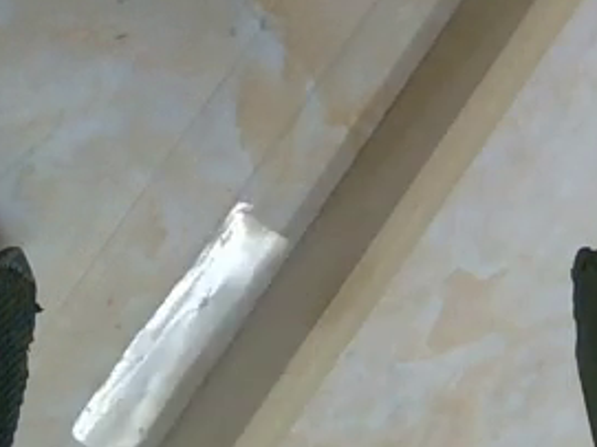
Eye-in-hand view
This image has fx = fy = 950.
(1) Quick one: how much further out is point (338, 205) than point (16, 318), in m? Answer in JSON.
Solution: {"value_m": 0.061}
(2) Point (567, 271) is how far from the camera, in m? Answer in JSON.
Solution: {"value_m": 0.302}
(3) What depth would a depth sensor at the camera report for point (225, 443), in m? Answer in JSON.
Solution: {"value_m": 0.214}
